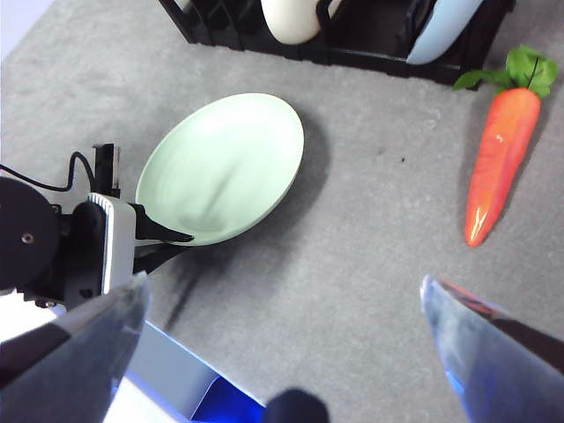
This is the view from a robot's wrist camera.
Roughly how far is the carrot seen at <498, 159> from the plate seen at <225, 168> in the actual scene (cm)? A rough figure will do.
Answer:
Straight line: 27 cm.
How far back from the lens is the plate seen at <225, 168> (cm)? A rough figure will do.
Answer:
Roughly 45 cm from the viewpoint.
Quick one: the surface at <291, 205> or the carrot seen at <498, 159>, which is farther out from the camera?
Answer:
That's the surface at <291, 205>.
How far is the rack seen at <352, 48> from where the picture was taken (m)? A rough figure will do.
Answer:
Roughly 0.44 m from the viewpoint.
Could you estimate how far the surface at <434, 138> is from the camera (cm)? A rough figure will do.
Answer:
Roughly 38 cm from the viewpoint.
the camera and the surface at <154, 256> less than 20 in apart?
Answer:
Yes.
